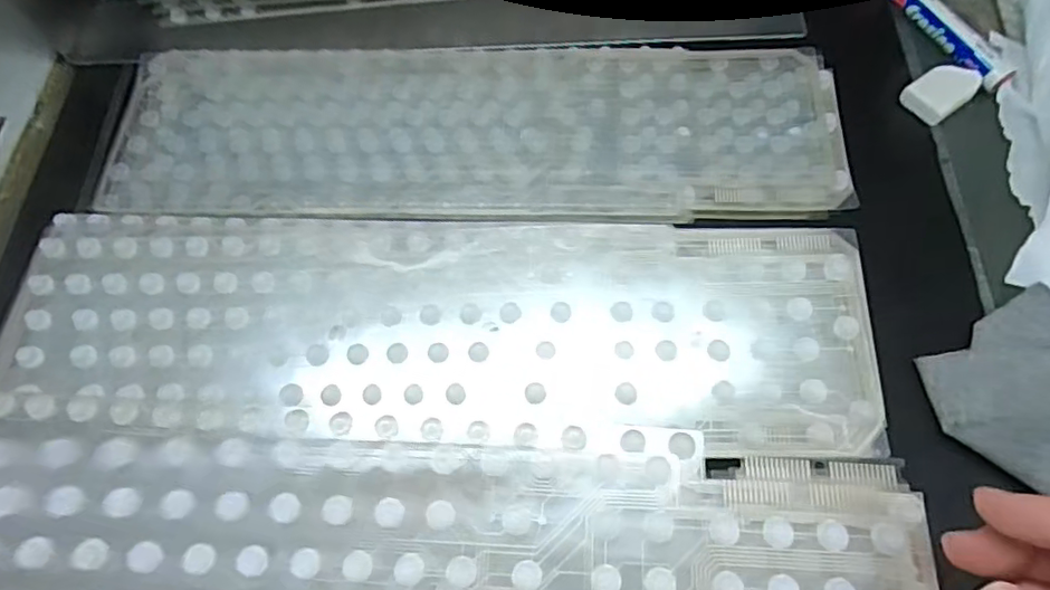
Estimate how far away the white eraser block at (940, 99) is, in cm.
34.8
